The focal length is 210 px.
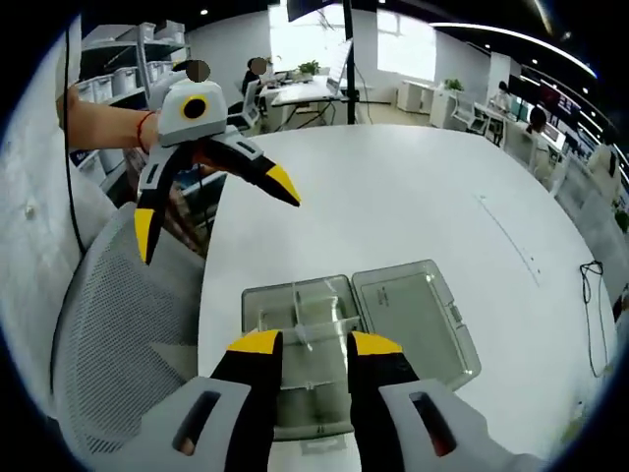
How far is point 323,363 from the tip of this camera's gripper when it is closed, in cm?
9.5

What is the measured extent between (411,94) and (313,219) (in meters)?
4.67

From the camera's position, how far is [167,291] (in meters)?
0.22

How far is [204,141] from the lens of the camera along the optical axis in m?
0.19

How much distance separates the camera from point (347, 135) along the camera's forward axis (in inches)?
23.39

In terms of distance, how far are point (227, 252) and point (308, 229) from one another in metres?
0.13

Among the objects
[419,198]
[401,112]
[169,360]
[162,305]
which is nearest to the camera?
[169,360]

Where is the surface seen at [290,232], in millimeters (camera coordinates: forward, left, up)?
(323, 39, 12)

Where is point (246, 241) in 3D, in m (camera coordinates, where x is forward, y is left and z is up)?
(0.315, 0.109, -0.001)

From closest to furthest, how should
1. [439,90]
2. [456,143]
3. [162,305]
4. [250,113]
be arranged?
[162,305] → [456,143] → [250,113] → [439,90]

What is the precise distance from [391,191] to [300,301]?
0.28 meters

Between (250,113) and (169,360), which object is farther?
(250,113)

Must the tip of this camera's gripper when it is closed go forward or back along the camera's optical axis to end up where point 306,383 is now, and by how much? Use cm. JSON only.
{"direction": "forward", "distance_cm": 5.3}

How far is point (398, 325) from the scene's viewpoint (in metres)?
0.19

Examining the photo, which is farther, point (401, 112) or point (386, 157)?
point (401, 112)

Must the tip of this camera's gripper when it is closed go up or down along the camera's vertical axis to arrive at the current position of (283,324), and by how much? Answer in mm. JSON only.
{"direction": "down", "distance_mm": 35}

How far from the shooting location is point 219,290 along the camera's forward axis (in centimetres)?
25.7

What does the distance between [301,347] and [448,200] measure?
1.274 ft

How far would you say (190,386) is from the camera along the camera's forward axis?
0.163 ft

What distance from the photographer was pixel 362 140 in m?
0.56

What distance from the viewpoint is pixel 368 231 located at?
0.32 m

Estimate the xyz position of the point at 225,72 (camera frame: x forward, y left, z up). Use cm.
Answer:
(267.8, 169.3, 316.9)

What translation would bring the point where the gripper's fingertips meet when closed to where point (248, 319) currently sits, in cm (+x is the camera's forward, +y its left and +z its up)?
(6.9, 7.3, -1.9)

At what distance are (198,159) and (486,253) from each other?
0.46 meters

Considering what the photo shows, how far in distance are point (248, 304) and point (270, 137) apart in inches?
23.41

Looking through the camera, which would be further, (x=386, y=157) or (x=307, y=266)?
(x=386, y=157)

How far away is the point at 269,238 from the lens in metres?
0.32
